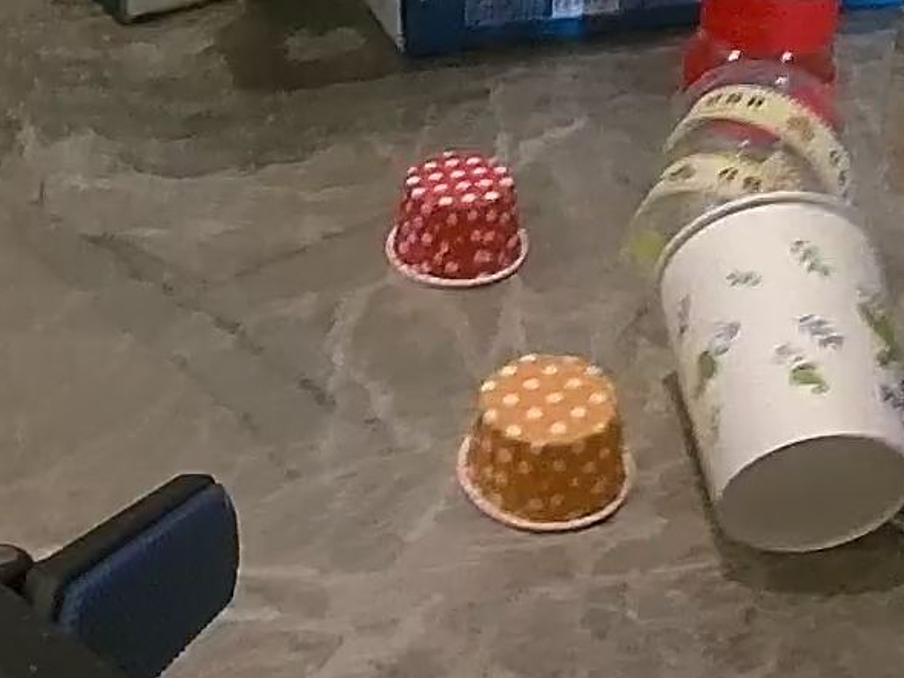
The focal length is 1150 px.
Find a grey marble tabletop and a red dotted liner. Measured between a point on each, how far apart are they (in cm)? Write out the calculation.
Grey marble tabletop: pixel (145, 243), depth ≈ 39.3 cm
Red dotted liner: pixel (459, 220), depth ≈ 38.1 cm
Difference in the image plane ≈ 11.9 cm
Depth difference = 39.3 - 38.1 = 1.2 cm
Distance = sqrt(difference in the image plane^2 + depth difference^2) = sqrt(11.9^2 + 1.2^2) = 12.0 cm
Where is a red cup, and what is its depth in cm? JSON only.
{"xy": [766, 20], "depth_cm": 46.6}
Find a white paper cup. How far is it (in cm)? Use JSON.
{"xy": [789, 365], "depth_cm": 28.1}
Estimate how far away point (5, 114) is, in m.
0.464
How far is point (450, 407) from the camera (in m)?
0.337
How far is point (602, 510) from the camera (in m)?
0.305
